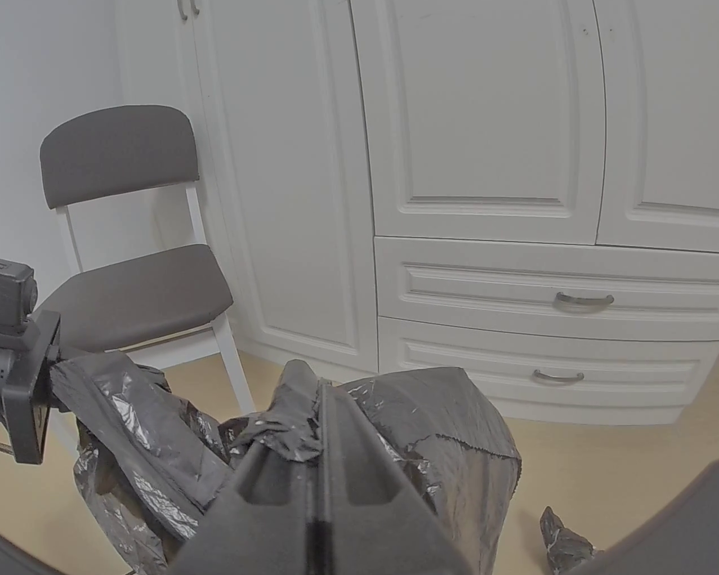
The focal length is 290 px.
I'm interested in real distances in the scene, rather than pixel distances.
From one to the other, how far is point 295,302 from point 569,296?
591 mm

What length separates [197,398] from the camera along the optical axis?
2.462 ft

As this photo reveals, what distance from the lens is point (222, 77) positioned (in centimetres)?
49.2

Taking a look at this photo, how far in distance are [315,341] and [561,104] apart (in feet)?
2.378

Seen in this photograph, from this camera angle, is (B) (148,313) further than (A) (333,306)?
No

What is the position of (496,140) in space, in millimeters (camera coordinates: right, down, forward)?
(227, -223, 411)

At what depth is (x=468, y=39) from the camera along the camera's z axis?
1.127 feet

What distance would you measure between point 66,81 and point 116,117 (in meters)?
0.382

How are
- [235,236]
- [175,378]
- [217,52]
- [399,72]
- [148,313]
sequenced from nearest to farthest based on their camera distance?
[148,313]
[399,72]
[217,52]
[235,236]
[175,378]

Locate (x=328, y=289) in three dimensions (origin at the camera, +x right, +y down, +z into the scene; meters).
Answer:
(-0.070, 0.004, 0.668)

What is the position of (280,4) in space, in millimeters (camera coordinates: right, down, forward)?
(-132, -536, 379)

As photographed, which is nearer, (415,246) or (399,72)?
(399,72)

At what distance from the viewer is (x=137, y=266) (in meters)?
0.519

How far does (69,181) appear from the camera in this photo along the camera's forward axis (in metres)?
0.419

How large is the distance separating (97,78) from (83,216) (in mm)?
454

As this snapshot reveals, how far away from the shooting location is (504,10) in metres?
0.302

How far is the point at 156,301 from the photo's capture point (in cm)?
38.1

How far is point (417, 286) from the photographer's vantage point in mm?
583

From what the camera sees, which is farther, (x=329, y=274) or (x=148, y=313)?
(x=329, y=274)

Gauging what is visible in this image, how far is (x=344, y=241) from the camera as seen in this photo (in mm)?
593

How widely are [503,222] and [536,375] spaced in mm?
340

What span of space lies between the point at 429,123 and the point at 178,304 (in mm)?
490

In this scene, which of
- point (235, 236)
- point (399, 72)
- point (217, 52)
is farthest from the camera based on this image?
point (235, 236)
